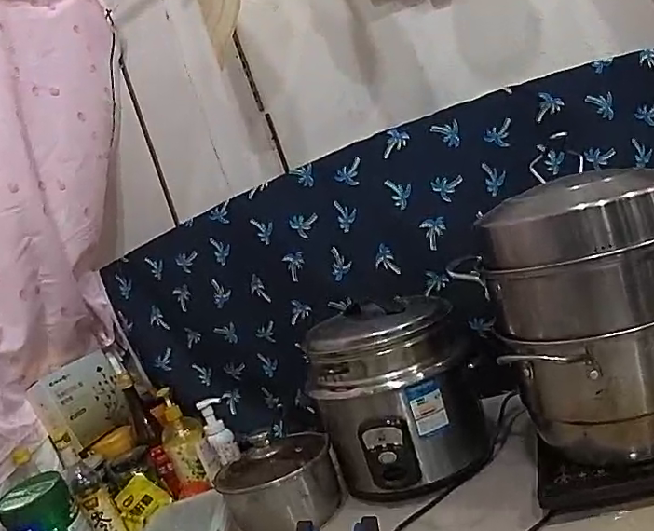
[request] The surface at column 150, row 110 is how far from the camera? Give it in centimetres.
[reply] 124.4 centimetres.
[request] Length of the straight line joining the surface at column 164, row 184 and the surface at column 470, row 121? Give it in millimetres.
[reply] 686 millimetres.
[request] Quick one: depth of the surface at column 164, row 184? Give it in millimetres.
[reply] 1262 millimetres.
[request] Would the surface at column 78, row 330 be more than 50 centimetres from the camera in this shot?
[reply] Yep.
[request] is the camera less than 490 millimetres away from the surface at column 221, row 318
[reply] Nope.
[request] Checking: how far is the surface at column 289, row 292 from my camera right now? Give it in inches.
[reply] 43.1 inches.
